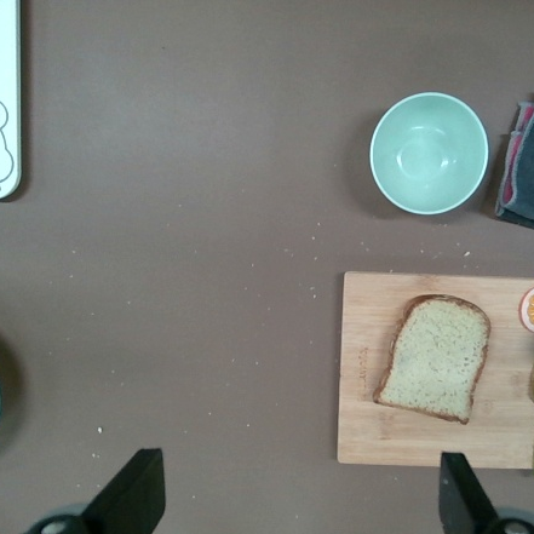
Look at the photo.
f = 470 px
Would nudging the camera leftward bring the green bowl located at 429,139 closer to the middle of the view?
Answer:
No
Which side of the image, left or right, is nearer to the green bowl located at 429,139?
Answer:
Right
